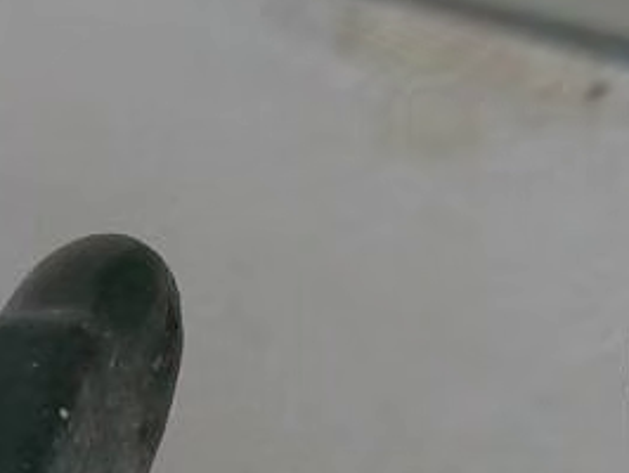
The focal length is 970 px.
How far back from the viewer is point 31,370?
0.07m

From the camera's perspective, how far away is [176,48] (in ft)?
1.19

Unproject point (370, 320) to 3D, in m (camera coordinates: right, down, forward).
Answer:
(0.022, 0.032, 0.371)

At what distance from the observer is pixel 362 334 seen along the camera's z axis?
1.228ft

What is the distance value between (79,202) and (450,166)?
170mm

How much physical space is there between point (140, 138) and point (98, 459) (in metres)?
0.32

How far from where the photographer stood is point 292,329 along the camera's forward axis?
38.9 centimetres

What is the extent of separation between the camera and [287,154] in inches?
14.11

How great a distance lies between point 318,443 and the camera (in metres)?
0.41

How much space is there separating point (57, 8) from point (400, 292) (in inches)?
6.87

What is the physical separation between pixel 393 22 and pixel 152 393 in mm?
244

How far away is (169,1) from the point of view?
0.35 m

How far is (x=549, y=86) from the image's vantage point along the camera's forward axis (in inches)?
11.95

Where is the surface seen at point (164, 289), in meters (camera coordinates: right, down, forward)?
(-0.015, 0.006, 0.101)

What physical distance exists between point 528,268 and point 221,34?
0.455 ft

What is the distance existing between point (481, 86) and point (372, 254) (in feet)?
0.26

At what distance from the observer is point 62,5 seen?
0.38 m

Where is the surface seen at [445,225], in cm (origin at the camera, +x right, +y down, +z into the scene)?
(4.7, -0.4, 34.0)
